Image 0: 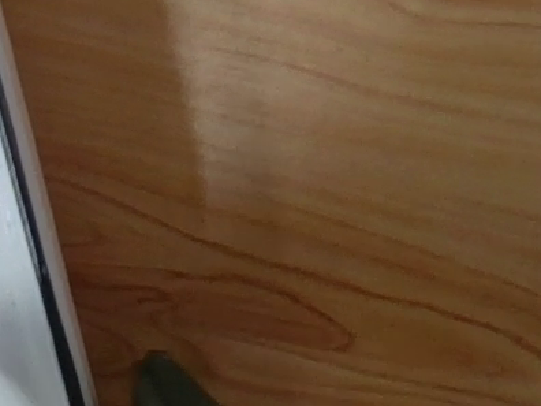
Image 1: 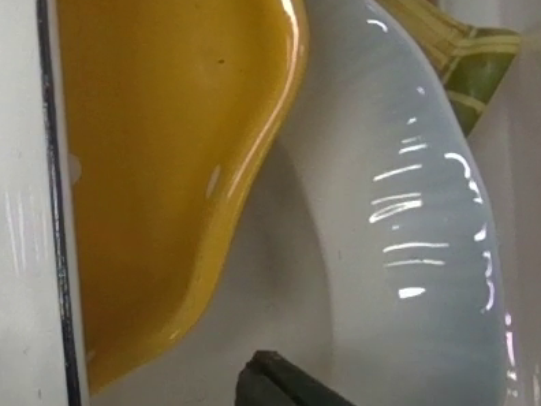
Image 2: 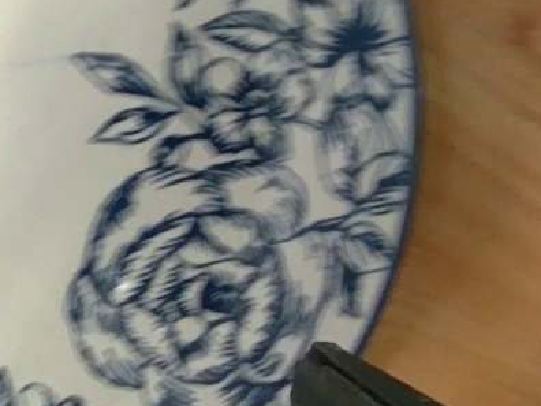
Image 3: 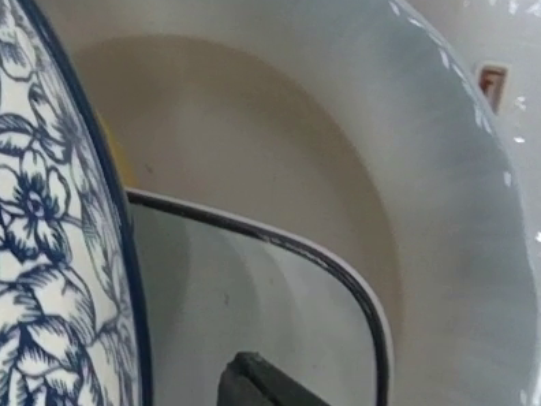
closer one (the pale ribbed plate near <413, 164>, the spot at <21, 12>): spot at <21, 12>
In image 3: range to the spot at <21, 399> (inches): 8
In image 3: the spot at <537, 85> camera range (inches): 12
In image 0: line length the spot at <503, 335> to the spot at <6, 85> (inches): 3
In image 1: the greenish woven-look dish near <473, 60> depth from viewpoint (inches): 9
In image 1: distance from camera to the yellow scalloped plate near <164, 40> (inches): 7
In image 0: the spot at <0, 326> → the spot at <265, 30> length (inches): 3
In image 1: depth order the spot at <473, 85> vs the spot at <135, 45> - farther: spot at <473, 85>
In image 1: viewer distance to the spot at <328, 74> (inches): 7
